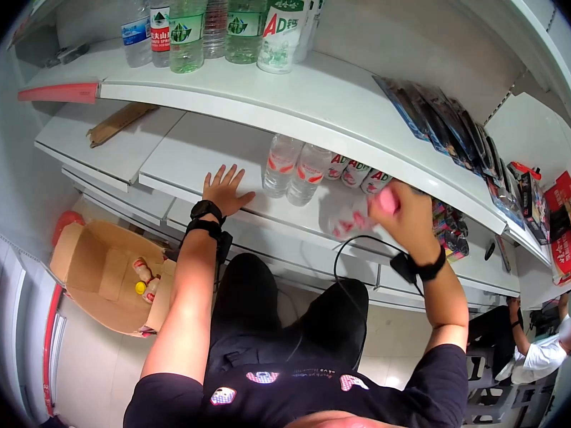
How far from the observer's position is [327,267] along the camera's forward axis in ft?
2.671

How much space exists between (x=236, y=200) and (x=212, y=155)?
183mm

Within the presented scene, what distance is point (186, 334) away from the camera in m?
0.246

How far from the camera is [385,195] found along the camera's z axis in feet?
1.025

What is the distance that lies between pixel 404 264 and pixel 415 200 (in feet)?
0.438

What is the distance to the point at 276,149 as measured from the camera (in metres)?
0.448

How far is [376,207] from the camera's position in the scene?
316 millimetres

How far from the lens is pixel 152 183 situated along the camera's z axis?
20.63 inches

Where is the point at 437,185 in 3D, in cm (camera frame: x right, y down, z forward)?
(23.2, -4.3, 27.5)

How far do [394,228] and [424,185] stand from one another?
81mm

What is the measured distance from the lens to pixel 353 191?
25.15 inches

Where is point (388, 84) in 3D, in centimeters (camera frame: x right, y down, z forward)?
(22.8, -28.7, 38.7)

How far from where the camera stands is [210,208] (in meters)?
0.413

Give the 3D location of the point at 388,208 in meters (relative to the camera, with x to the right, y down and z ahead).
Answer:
(0.157, -0.008, 0.310)

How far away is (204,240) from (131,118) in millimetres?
573

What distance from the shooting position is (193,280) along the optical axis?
1.013 feet
